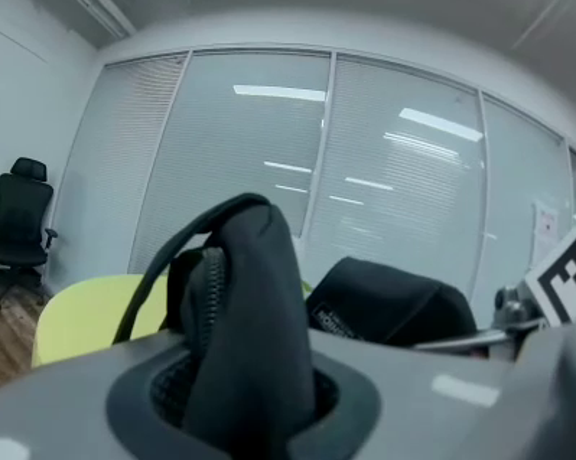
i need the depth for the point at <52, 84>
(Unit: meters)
Maybe 0.98 meters.

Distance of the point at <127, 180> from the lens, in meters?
Close to 1.27 meters.

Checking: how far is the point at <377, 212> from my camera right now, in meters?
The depth is 1.24 meters.

